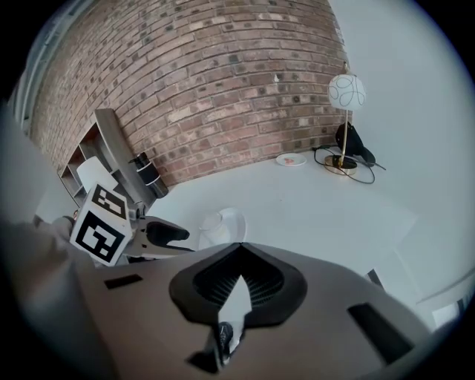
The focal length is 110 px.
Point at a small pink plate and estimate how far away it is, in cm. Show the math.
Pixel: (291, 159)
Edge pixels: (275, 159), (305, 159)
Apparent size = 305 - 275 = 30 px
Physical size ~ 15.1 cm
Distance from the camera = focal length * physical size / apparent size = 110 * 15.1 / 30 = 55.4 cm
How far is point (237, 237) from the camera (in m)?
0.27
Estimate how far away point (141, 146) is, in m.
0.47
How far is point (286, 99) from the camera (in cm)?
43.2
